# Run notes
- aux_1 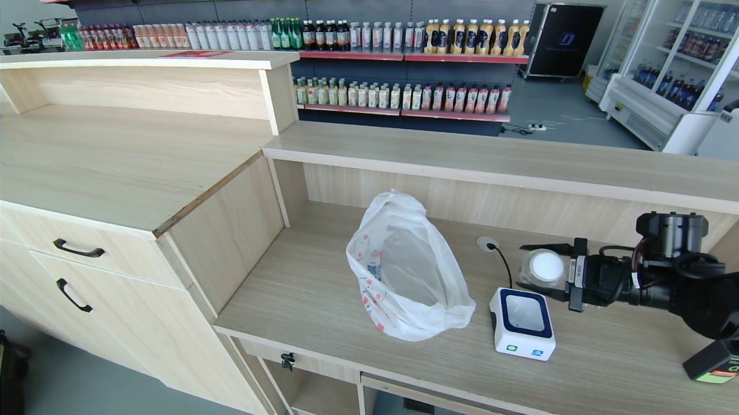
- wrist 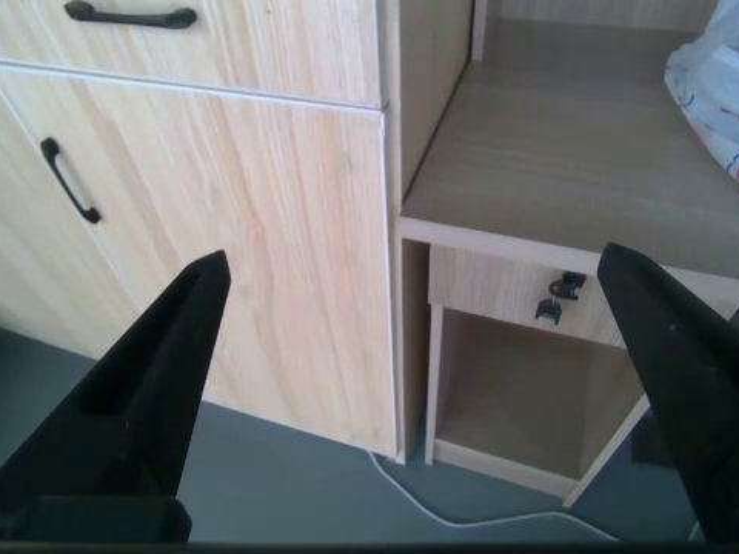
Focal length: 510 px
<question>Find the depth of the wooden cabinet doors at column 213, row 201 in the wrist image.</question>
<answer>approximately 535 mm</answer>
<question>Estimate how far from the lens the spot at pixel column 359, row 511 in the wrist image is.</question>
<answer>approximately 926 mm</answer>
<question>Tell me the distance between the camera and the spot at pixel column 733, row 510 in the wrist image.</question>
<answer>approximately 84 mm</answer>
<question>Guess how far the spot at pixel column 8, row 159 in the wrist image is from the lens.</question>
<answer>approximately 591 mm</answer>
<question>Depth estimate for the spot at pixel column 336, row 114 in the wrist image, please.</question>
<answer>approximately 411 mm</answer>
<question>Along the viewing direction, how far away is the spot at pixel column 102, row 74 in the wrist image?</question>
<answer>approximately 454 mm</answer>
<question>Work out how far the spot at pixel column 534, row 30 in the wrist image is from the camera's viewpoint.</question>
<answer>approximately 695 mm</answer>
